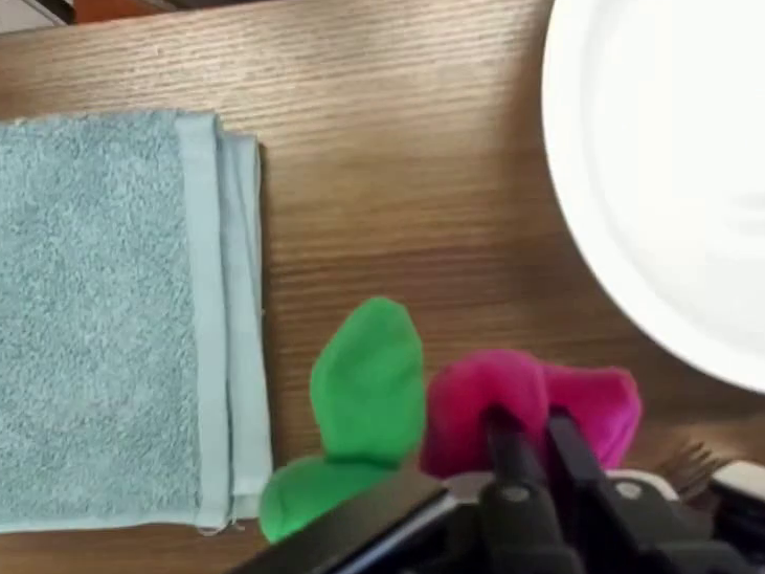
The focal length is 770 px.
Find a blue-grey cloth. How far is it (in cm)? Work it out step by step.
Location: (62, 228)
Opposite edges: (47, 118), (64, 528)
Apparent size = √((64 - 47)² + (528 - 118)²) = 410 px
Real size ≈ 17.2 cm
Distance from the camera = focal length · real size / apparent size = 770 · 17.2 / 410 = 32.3 cm
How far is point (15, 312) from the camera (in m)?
0.32
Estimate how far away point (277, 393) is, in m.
0.34
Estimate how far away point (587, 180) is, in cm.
26.9
